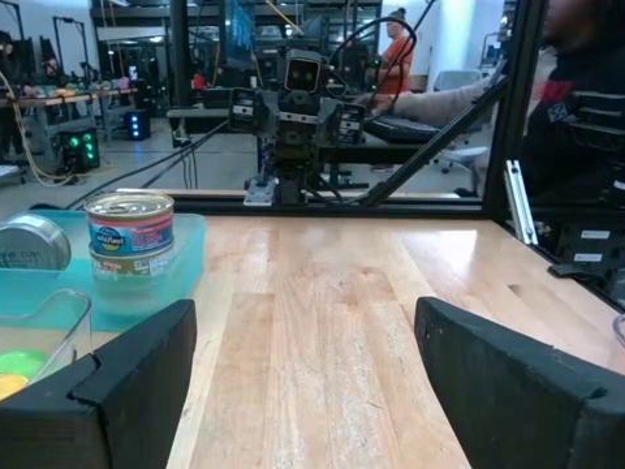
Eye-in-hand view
How far from the tips of my gripper is the can at (128, 214)? Give it in inches. Reply in plain English.
Answer: 13.1 in.
How far from the tips of my gripper is the tin at (146, 265)? Give it in inches. Reply in plain English.
Answer: 13.1 in.
